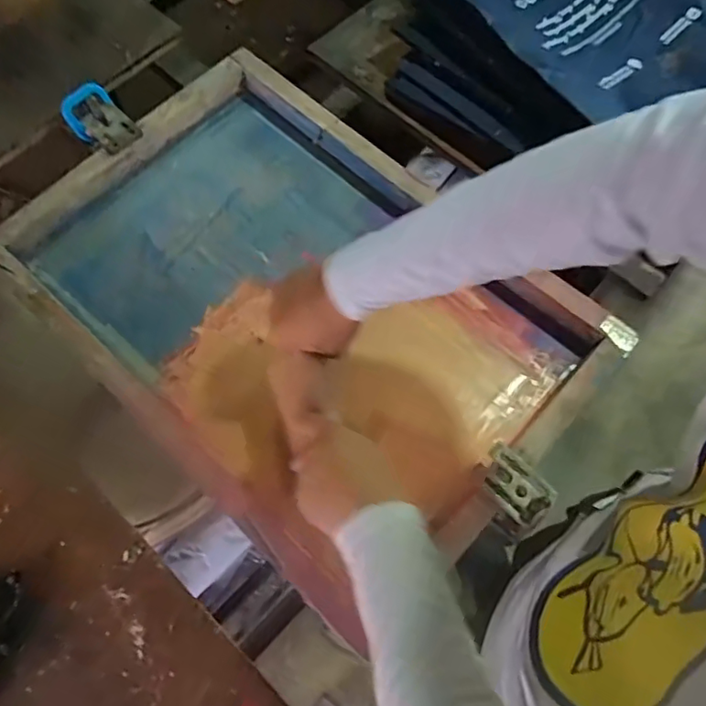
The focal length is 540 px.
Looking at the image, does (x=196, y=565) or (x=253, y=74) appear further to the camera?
(x=196, y=565)

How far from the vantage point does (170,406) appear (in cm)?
58.7

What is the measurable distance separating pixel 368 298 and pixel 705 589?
12.21 inches

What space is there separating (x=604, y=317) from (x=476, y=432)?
0.196m

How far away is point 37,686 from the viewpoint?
0.498m

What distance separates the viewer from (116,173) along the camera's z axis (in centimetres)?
71.7

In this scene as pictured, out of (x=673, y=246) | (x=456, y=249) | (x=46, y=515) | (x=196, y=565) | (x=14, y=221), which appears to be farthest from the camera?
(x=196, y=565)

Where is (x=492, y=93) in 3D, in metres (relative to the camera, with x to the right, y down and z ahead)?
(0.223, -0.417, 0.900)

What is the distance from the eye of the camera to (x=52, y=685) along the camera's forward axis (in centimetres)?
50.0

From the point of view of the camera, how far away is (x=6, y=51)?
2.757ft

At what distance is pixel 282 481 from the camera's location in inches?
22.87

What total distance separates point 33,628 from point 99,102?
65.8 centimetres

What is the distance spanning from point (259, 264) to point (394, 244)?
0.880 ft

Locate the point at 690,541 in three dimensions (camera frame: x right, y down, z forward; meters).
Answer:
(0.190, 0.107, 0.308)

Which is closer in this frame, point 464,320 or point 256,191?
point 464,320

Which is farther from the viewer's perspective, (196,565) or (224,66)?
(196,565)

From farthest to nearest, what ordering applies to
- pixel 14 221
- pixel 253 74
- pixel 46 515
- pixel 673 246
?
pixel 253 74, pixel 14 221, pixel 46 515, pixel 673 246

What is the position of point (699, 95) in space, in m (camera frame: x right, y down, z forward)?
(0.215, -0.160, 0.353)

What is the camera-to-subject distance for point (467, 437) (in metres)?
0.617

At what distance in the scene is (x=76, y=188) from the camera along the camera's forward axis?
2.217ft

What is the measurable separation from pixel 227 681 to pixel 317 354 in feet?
1.099

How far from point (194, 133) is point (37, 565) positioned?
593 millimetres

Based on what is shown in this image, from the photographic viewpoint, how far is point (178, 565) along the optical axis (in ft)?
3.837
